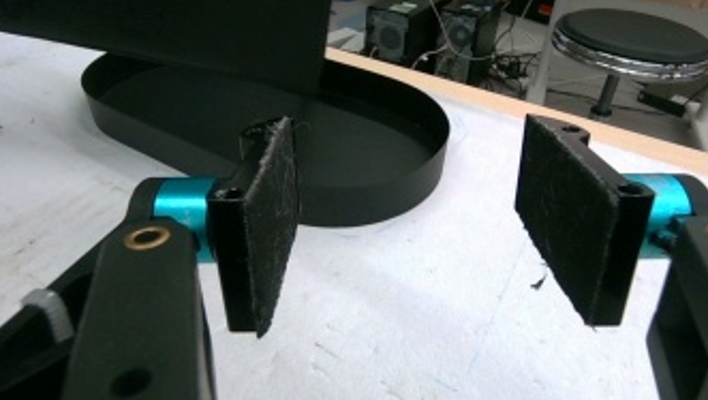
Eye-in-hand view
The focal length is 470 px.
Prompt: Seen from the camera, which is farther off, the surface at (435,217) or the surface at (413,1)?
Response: The surface at (413,1).

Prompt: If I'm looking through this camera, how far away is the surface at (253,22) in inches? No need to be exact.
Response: 9 in.

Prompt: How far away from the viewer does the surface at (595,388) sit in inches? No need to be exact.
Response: 8 in.

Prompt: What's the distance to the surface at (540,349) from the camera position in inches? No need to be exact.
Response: 8 in.

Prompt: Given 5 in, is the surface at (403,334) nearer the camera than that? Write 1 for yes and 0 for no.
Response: 0

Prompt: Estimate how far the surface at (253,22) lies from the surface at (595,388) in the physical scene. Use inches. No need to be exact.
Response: 9 in.

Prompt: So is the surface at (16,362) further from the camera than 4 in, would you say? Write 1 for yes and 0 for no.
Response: 0

